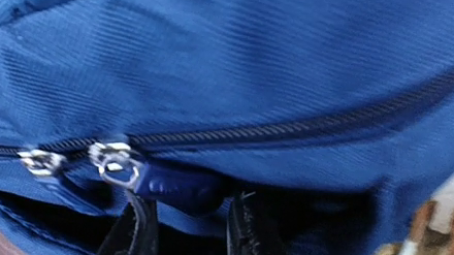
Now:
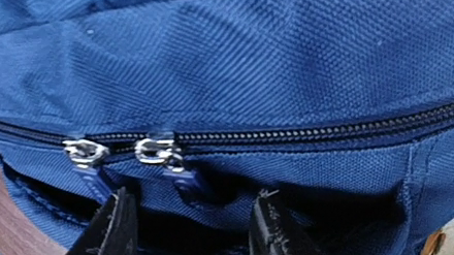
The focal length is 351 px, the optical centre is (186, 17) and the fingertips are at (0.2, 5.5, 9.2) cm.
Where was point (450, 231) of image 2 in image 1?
[442, 198]
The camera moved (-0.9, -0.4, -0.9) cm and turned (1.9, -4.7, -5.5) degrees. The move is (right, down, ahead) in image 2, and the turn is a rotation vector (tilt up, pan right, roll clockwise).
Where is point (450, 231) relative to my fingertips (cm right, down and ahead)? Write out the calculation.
Same point in image 1: (442, 198)
Lens distortion: too large to triangulate
Depth by eye ≈ 13.2 cm
Right of the camera ≈ 14.9 cm
Down from the camera ≈ 12.1 cm
From the fingertips = (right, down, depth) − fingertips = (14.9, 12.1, 13.2) − (0.2, 5.5, 9.2) = (14.7, 6.6, 4.0) cm
Between the fingers? no
